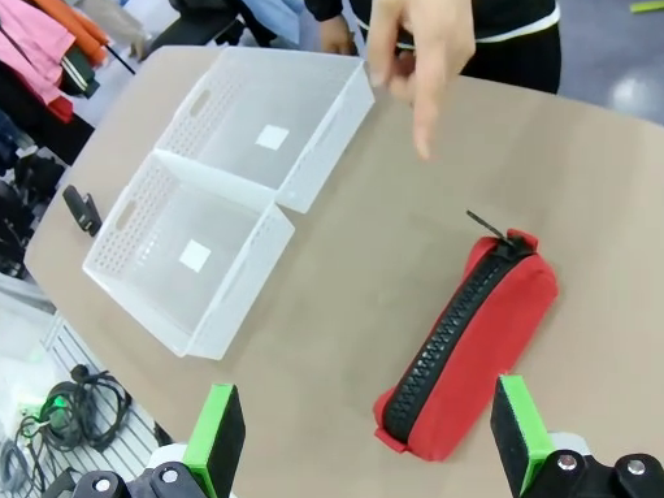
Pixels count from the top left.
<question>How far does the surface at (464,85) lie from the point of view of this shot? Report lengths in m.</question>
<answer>Somewhere near 0.578 m.</answer>
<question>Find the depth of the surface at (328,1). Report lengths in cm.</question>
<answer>I'd say 79.6 cm.</answer>
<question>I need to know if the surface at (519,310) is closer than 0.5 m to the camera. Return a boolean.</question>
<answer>True</answer>
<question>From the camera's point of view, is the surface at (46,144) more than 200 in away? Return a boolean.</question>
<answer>False</answer>
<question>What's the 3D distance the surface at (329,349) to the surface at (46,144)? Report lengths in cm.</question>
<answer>Roughly 191.6 cm.</answer>
